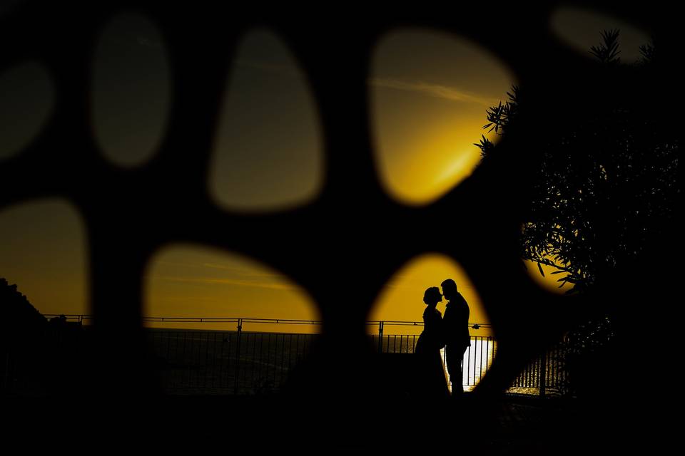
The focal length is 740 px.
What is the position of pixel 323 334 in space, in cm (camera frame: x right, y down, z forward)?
(-28, 158, 1090)

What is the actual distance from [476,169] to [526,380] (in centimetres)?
335

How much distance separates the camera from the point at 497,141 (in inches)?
379

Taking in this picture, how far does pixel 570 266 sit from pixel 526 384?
3.30 meters

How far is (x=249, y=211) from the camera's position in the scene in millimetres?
11547

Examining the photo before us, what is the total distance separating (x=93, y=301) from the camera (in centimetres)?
977

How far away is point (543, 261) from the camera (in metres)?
8.85

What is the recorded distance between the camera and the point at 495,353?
11.6 m

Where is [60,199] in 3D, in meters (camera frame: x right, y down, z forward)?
(-3.96, -0.40, 10.33)

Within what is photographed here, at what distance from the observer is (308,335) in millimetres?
11062

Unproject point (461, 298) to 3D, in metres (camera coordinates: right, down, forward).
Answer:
(1.23, 0.74, 7.62)

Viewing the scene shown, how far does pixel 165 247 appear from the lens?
34.9ft

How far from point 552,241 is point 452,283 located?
169 cm

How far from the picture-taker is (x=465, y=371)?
1160cm

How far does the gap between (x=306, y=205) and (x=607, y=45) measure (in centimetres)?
539

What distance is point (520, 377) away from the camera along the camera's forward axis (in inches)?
439

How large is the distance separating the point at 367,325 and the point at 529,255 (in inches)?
117

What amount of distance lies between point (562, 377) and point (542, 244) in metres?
1.81
